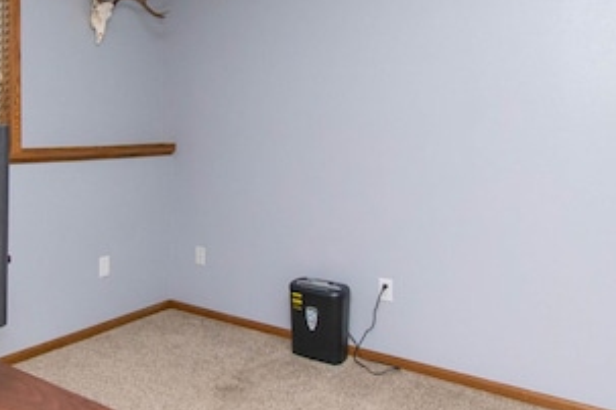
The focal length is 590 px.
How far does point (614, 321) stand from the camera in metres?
2.81

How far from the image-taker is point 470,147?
2985 millimetres

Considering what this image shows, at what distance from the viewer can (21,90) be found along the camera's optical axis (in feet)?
9.42

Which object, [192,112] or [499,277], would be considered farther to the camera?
[192,112]

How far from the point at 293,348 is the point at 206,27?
2018mm

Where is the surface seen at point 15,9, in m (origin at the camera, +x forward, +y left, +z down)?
(2.77, 1.54, -1.03)

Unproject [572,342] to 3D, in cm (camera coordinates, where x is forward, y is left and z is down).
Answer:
(289, -110, 57)

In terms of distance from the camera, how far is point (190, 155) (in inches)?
151

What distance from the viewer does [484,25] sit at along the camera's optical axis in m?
2.88

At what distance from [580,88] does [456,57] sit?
534 millimetres

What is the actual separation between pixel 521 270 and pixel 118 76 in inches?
96.9

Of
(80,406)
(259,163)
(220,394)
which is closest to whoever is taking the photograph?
(80,406)

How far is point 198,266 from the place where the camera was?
12.7 ft

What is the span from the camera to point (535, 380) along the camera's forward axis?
9.78 ft

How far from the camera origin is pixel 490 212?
118 inches

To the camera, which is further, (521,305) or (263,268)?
(263,268)

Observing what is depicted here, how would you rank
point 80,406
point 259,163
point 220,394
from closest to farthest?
point 80,406
point 220,394
point 259,163

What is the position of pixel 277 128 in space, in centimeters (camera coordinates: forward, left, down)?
(348, 20, -46)

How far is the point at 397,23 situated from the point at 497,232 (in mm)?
1129

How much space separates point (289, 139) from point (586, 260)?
154 centimetres

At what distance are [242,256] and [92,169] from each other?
42.3 inches

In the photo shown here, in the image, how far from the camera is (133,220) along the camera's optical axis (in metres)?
3.70
